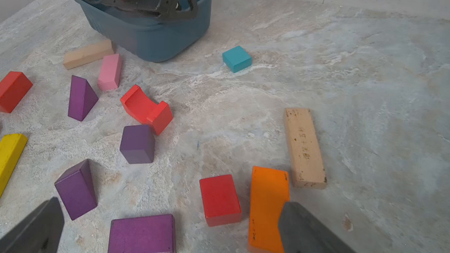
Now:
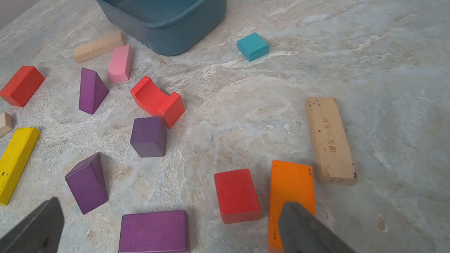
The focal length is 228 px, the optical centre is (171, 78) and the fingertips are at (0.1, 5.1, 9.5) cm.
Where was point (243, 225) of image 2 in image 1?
[225, 227]
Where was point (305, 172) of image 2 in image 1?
[282, 177]
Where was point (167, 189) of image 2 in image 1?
[154, 195]
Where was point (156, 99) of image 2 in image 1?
[145, 107]
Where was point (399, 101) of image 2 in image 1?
[364, 112]
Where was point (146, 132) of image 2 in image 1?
[135, 139]
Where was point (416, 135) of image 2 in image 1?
[378, 143]
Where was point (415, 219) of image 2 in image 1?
[375, 218]
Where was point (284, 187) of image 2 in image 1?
[263, 191]
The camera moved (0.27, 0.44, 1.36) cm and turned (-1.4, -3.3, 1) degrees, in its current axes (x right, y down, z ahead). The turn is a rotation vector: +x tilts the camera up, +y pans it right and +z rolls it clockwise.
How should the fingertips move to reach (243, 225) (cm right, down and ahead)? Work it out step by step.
Match in image 1: (225, 227)
Lens distortion: small
Corrected for the turn = (225, 227) rotated by (1.4, 3.3, -1) degrees = (241, 220)
Parallax in y = 220 − 225 = -5 px, too small to triangulate
Depth ≈ 19.1 cm
Right of the camera ≈ 6.1 cm
Down from the camera ≈ 11.5 cm
From the fingertips = (right, down, depth) − fingertips = (6.1, 11.5, 19.1) − (0.1, 5.1, 9.5) = (6.0, 6.4, 9.6) cm
Between the fingers? no
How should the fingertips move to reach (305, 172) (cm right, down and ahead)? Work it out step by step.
Match in image 1: (282, 177)
Lens distortion: small
Corrected for the turn = (282, 177) rotated by (1.4, 3.3, -1) degrees = (299, 171)
Parallax in x = 299 − 305 = -6 px, too small to triangulate
Depth ≈ 17.7 cm
Right of the camera ≈ 10.5 cm
Down from the camera ≈ 6.8 cm
From the fingertips = (right, down, depth) − fingertips = (10.5, 6.8, 17.7) − (0.1, 5.1, 9.5) = (10.4, 1.7, 8.2) cm
Between the fingers? no
